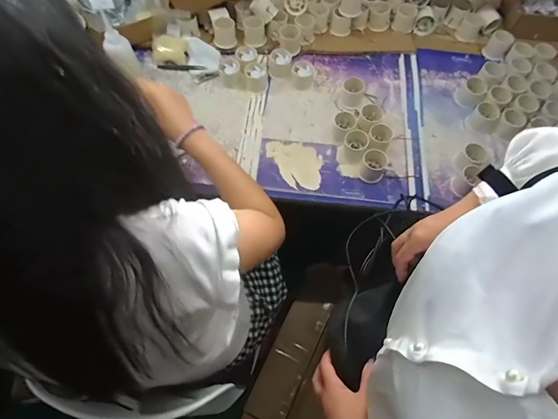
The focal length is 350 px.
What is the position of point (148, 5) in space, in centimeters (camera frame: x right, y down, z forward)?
(-32.4, -50.9, 89.3)

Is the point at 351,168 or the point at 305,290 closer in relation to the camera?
the point at 351,168

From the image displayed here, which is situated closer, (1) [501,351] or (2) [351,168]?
(1) [501,351]

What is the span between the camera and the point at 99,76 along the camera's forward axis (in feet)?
1.049

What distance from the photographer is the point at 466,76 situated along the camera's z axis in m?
0.871

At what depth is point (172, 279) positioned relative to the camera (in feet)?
1.314

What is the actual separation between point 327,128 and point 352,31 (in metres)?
0.342

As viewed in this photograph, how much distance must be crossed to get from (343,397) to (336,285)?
0.698m

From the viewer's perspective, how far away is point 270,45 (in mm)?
908

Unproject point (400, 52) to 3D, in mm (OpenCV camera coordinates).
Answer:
(318, -409, 918)

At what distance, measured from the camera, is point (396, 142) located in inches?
32.00

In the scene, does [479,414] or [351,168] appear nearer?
[479,414]

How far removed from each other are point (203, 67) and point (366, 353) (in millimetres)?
746

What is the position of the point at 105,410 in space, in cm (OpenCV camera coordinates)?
(-25.4, 29.4, 52.8)

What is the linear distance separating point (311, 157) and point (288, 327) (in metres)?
0.589

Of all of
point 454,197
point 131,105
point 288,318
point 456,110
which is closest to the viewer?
point 131,105

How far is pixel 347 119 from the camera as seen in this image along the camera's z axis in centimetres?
79.1

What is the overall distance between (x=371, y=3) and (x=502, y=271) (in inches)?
35.29

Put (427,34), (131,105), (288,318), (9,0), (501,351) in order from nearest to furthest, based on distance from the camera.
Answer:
(501,351) → (9,0) → (131,105) → (427,34) → (288,318)

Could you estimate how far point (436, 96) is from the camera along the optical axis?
86.1 cm

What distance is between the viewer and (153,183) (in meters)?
0.400

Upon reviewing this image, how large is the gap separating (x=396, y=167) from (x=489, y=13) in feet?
1.807

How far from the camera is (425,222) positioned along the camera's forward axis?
482 millimetres
